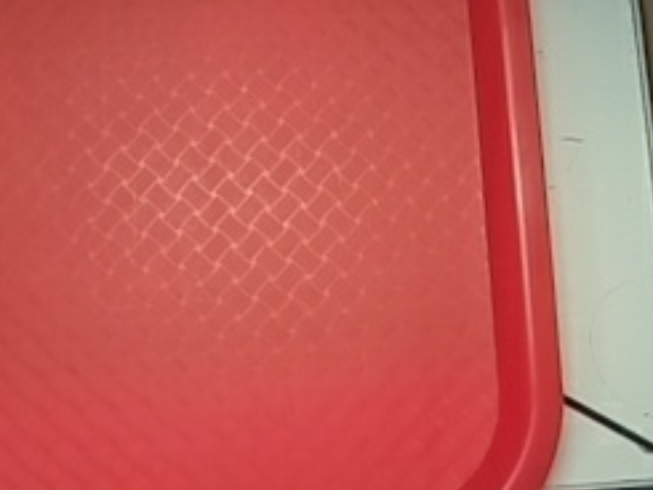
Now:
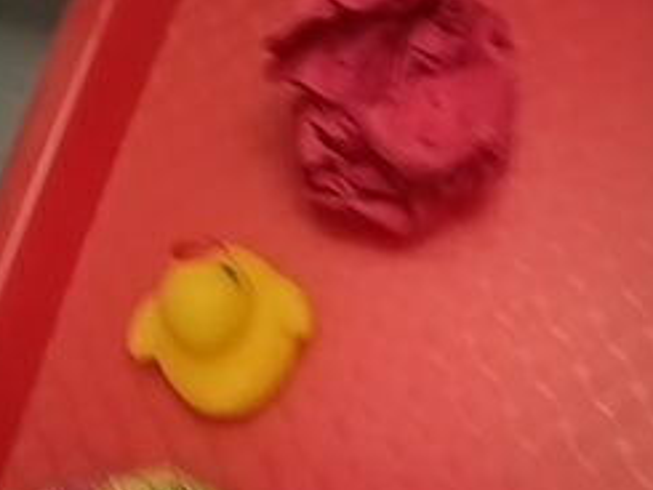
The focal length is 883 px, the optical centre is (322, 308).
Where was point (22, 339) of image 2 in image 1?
out of view
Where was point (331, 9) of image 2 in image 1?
out of view
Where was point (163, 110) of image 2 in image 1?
out of view
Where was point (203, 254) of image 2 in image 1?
out of view
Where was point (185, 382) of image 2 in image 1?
out of view
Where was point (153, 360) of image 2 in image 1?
out of view
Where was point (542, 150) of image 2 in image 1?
out of view
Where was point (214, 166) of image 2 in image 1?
out of view
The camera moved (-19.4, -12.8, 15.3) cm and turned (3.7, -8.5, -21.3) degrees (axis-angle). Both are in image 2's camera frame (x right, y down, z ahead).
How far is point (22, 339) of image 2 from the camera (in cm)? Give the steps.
Same point in image 1: out of view, so can't triangulate
Depth ≈ 19.0 cm
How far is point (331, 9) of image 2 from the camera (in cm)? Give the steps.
Same point in image 1: out of view, so can't triangulate
Depth ≈ 16.0 cm
